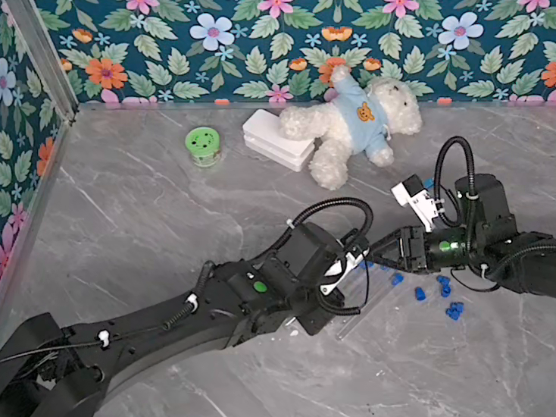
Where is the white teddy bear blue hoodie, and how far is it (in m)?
(354, 119), 1.093 m
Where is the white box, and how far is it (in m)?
(264, 134), 1.117 m
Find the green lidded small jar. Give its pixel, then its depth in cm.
(203, 142), 110.5 cm
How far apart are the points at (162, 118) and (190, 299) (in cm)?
73.4
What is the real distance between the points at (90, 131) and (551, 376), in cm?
99.5
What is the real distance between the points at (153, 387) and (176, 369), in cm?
4.1
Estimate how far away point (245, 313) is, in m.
0.576
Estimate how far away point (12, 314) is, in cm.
93.3
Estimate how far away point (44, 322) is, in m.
0.461
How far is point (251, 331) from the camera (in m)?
0.606
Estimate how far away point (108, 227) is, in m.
1.041
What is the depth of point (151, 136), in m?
1.190
